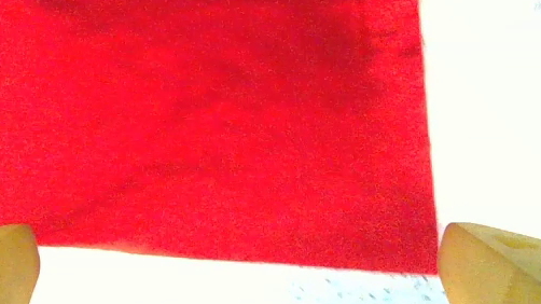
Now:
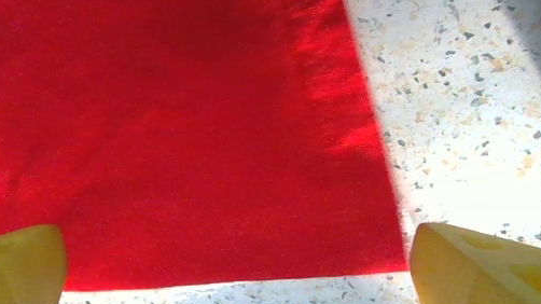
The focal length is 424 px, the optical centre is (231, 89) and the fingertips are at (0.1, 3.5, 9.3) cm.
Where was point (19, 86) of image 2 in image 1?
[95, 63]
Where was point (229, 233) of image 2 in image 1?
[277, 222]
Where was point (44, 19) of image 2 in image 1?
[131, 4]
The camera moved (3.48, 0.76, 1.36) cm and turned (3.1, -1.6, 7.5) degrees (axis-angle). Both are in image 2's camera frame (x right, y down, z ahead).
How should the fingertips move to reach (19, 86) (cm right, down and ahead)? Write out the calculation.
Same point in image 1: (95, 63)
Lens distortion: small
Corrected for the turn = (95, 63) rotated by (-3.1, 1.6, -7.5) degrees = (107, 103)
Shift in x = 107 - 19 = 88 px
Pixels from centre = 107 - 231 = -124 px
Depth = (focal length * move right - pixels from centre * move ahead) / shift = (424 * 3.48 - (-124) * 1.36) / 88 = (1475.52 - (-168.64)) / 88 = 1644.16 / 88 = 18.7 cm
Right of the camera = (x - centre x) * depth / focal length = (19 - 231) * 18.7 / 424 = -9.3 cm
Down from the camera = (y - centre y) * depth / focal length = (86 - 89) * 18.7 / 424 = -0.1 cm
From the fingertips = (right, down, depth) - fingertips = (-9.3, -0.1, 18.7) - (0.1, 3.5, 9.3) = (-9.4, -3.6, 9.4) cm
Between the fingers? no
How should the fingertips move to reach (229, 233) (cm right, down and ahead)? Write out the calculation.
Same point in image 1: (277, 222)
Lens distortion: small
Corrected for the turn = (277, 222) rotated by (-3.1, 1.6, -7.5) degrees = (309, 240)
Shift in x = 309 - 229 = 80 px
Pixels from centre = 309 - 231 = 78 px
Depth = (focal length * move right - pixels from centre * move ahead) / shift = (424 * 3.48 - 78 * 1.36) / 80 = (1475.52 - 106.08) / 80 = 1369.44 / 80 = 17.1 cm
Right of the camera = (x - centre x) * depth / focal length = (229 - 231) * 17.1 / 424 = -0.1 cm
Down from the camera = (y - centre y) * depth / focal length = (233 - 89) * 17.1 / 424 = 5.8 cm
From the fingertips = (right, down, depth) - fingertips = (-0.1, 5.8, 17.1) - (0.1, 3.5, 9.3) = (-0.2, 2.3, 7.8) cm
Between the fingers? no
